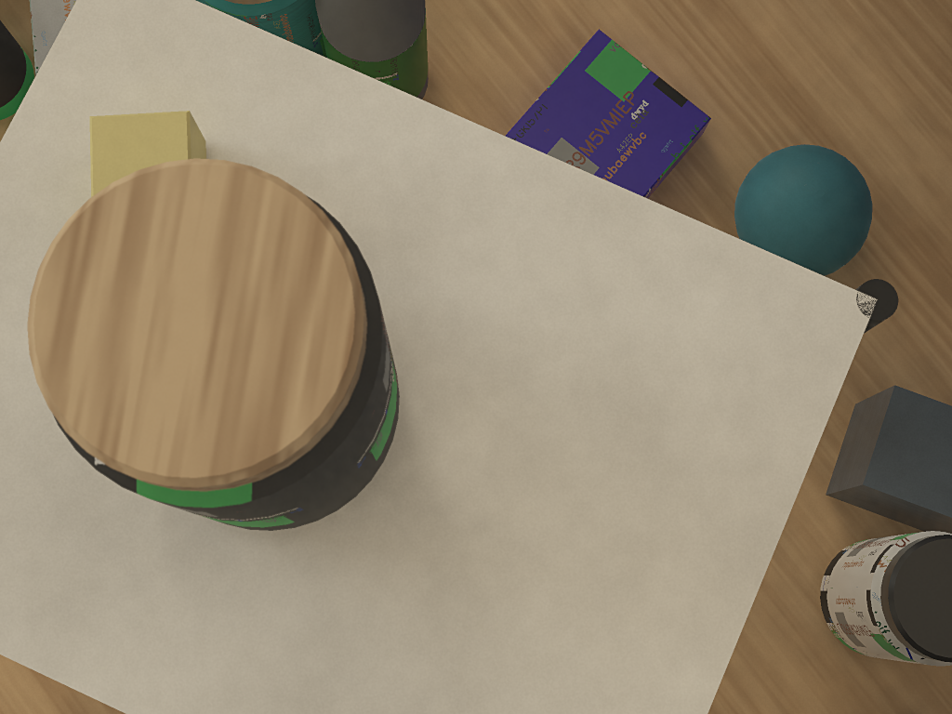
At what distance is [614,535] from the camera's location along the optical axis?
44.5 centimetres

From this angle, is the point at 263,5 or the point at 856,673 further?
the point at 856,673

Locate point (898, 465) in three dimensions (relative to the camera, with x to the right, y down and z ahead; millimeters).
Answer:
(207, 53, 679)

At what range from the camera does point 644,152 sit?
746mm

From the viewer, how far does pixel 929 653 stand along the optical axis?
618 millimetres

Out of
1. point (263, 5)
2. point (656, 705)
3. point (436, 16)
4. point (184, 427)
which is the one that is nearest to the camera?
point (184, 427)

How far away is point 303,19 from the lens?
69.6cm

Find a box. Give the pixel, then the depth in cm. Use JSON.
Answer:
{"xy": [613, 119], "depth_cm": 74.9}

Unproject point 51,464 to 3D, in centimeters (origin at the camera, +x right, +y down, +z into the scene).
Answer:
(-13.7, 3.5, 44.6)

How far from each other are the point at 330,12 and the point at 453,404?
286 millimetres

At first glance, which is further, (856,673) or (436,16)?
(436,16)

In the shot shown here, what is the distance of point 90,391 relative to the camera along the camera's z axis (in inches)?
12.20

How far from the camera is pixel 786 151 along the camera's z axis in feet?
2.361

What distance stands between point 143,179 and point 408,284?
151 millimetres

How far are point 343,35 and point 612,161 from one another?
165 mm

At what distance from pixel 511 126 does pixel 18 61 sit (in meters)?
0.271

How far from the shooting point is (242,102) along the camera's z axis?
18.43 inches

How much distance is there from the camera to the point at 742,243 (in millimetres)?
463
